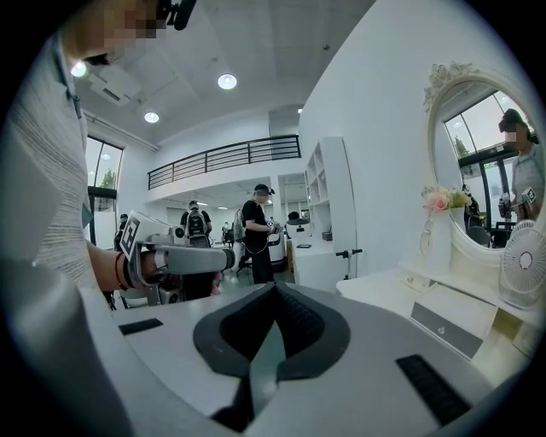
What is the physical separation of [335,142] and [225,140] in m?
3.887

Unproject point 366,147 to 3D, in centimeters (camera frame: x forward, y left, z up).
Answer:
(79.9, -70.0, 54.4)

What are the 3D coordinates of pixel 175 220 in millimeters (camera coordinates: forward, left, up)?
(4771, 4366, -131)

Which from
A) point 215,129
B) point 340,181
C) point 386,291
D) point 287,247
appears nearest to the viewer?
point 386,291

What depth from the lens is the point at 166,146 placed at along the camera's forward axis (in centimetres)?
385.1

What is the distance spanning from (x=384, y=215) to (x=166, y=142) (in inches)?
265.52

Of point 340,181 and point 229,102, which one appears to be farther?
point 229,102

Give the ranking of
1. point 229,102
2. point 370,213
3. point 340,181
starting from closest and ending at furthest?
point 370,213, point 340,181, point 229,102

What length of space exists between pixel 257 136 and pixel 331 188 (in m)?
3.645

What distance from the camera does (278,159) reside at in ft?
11.713

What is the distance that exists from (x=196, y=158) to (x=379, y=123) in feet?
15.889

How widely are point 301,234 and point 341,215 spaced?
1.549 meters

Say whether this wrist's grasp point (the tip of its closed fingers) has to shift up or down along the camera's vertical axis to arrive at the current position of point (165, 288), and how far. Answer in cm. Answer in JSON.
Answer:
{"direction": "down", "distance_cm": 4.8}

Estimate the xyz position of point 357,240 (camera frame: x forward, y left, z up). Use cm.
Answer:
(110.5, -79.0, -21.8)

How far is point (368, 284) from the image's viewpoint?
50.1 centimetres

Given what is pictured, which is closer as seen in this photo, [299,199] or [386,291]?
[386,291]

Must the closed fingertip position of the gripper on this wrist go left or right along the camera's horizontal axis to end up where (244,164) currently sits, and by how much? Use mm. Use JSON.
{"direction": "left", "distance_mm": 929}

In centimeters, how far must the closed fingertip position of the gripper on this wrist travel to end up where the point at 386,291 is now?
62.5

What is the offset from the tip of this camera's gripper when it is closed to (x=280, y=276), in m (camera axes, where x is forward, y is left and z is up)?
(2.281, -0.096, -1.093)

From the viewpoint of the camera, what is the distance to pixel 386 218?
0.695 meters

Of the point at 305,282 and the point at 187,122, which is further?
the point at 187,122

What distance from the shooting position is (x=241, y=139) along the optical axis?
3.717 meters

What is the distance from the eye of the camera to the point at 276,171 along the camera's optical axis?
140.00 inches

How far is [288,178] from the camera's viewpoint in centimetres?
380.8

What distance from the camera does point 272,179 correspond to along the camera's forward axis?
355.6 cm

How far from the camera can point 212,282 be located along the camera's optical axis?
0.159 m

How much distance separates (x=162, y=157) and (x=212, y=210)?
305.7 cm
